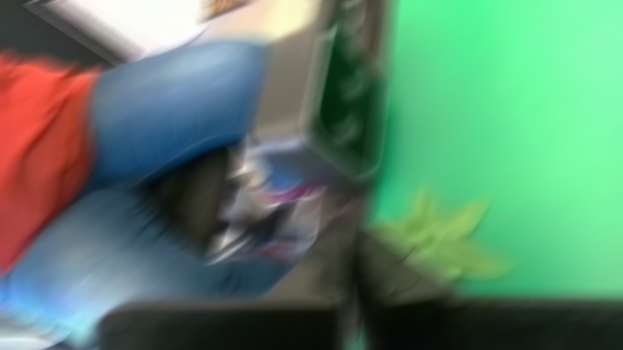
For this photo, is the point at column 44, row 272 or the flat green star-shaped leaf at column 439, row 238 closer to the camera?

the flat green star-shaped leaf at column 439, row 238

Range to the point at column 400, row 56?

151 mm

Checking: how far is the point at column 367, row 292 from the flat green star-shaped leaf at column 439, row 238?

52 mm

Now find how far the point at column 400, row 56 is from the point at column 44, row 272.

515 mm

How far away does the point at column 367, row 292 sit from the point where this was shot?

72 mm

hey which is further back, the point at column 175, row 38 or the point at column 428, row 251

the point at column 175, row 38

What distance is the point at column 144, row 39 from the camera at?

2012 mm

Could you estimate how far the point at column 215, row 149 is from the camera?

551 mm

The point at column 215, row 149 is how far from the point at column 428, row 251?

490 mm

